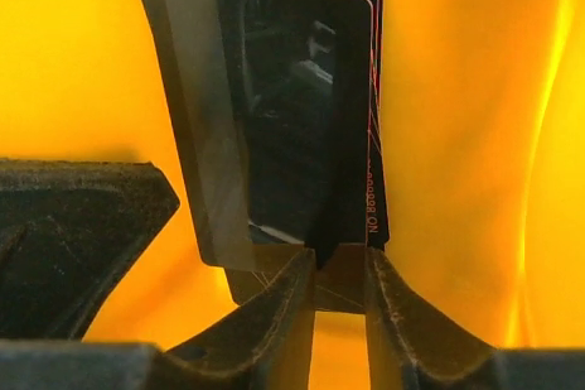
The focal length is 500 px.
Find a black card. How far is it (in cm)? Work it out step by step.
Location: (265, 71)
Edge pixels: (174, 130), (367, 130)
Apparent size = 367 - 174 = 193 px
Physical size ~ 5.2 cm
Depth = focal length * physical size / apparent size = 500 * 5.2 / 193 = 13.5 cm
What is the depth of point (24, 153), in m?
0.094
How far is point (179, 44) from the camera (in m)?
0.122
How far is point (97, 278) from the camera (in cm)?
10.1
